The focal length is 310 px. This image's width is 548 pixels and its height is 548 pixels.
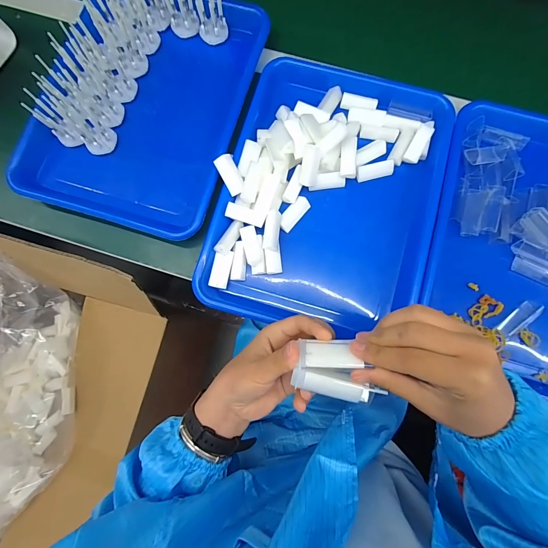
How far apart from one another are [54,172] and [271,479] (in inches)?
17.54

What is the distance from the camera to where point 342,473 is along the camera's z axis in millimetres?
282

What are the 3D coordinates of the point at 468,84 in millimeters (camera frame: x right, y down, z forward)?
(583, -571, 893)

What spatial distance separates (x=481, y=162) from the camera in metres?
0.373

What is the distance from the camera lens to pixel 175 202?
397mm

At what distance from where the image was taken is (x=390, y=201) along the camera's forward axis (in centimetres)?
37.3

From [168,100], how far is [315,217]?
0.869 feet

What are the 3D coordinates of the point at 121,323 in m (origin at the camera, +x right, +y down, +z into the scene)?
(-0.285, 0.091, 0.577)

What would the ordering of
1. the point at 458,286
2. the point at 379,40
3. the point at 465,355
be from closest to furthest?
1. the point at 465,355
2. the point at 458,286
3. the point at 379,40

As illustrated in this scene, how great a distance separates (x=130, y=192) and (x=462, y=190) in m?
0.419

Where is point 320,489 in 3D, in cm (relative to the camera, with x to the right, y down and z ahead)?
(3.9, 18.1, 26.6)

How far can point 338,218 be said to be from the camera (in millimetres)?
377

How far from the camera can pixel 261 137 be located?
36.6cm

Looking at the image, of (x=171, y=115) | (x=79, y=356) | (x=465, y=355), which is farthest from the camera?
(x=79, y=356)

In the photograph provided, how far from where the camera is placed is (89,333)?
0.565 m

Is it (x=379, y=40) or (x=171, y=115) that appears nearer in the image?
(x=171, y=115)

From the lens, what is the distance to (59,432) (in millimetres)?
554

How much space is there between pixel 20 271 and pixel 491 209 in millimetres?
685

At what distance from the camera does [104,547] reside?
237 millimetres

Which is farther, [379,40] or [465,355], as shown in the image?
[379,40]

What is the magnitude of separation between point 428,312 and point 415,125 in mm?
265

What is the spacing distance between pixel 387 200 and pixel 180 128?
299 millimetres
